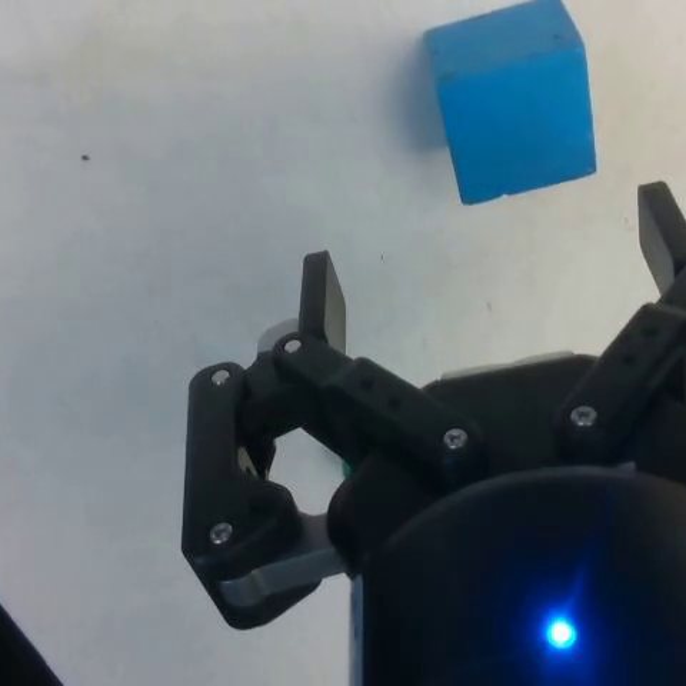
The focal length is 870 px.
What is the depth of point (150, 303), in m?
0.41
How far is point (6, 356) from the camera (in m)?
0.42
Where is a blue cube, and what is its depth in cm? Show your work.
Location: (513, 97)
Opposite edges: (442, 117), (587, 82)
Size in the image = sqrt((587 - 442)^2 + (117 - 82)^2) = 149 px
True size ≈ 4.9 cm
Depth = focal length * true size / size in the image = 870 * 4.9 / 149 = 28.6 cm
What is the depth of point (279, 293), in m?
0.40
